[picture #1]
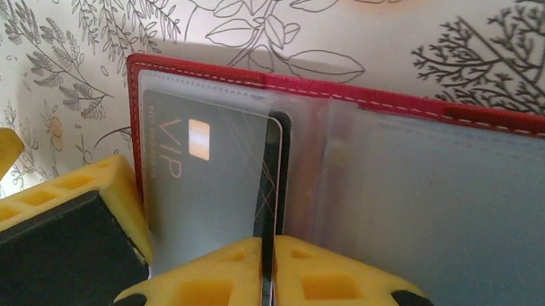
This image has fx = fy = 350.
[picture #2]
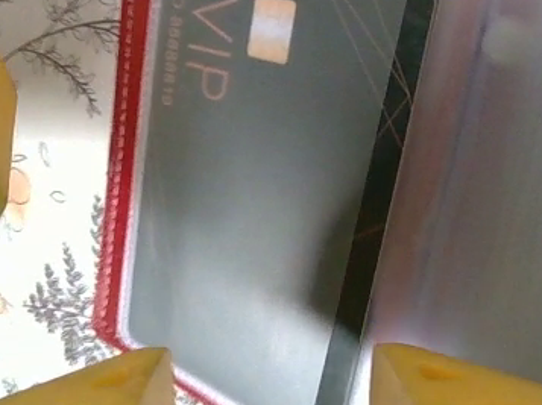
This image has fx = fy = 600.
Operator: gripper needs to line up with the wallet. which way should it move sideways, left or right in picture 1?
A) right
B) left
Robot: A
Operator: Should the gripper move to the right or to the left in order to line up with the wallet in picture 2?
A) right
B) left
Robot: A
